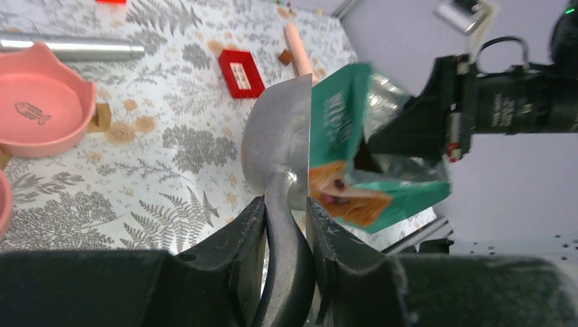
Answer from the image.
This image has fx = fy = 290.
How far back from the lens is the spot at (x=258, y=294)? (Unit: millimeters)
111 mm

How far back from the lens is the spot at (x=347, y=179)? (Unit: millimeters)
285 mm

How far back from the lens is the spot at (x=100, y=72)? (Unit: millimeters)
459 mm

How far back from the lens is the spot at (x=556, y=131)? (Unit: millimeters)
258 mm

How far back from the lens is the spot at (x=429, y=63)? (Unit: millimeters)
816 mm

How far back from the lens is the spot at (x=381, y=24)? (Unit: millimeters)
902 mm

